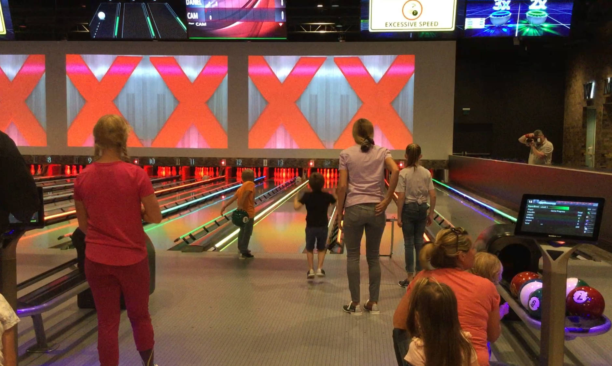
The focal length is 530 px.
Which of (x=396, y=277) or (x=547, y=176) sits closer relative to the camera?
(x=396, y=277)

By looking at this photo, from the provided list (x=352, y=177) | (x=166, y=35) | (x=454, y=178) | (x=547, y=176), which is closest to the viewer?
(x=352, y=177)

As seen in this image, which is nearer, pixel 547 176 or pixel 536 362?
pixel 536 362

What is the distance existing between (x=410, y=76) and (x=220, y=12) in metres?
5.44

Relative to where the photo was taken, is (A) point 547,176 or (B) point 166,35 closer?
(A) point 547,176

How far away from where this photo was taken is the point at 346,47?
43.2 ft

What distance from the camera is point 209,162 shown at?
13484 mm

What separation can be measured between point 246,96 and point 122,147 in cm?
1152

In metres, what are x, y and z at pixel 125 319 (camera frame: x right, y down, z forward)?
(-1.06, 0.80, 3.13)

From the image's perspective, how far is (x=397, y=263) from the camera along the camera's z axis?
4.71 metres

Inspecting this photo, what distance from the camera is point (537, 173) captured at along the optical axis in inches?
283

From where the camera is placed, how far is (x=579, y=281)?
2535 millimetres

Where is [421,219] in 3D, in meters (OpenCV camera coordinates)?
(0.85, 0.27, 3.88)

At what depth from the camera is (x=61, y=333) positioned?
2902 millimetres

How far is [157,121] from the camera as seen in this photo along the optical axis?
44.6 feet

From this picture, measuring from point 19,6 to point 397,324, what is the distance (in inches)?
544

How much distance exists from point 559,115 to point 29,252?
13.4 metres

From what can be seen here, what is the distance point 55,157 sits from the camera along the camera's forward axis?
1355 cm

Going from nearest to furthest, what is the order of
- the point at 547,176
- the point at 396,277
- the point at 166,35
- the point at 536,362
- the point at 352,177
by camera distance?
the point at 536,362 < the point at 352,177 < the point at 396,277 < the point at 547,176 < the point at 166,35

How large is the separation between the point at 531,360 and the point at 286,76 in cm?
1139

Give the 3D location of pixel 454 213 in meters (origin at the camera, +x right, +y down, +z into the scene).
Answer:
(2.31, 0.48, 8.23)

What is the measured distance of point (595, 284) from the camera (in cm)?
392

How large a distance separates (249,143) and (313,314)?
34.4 ft
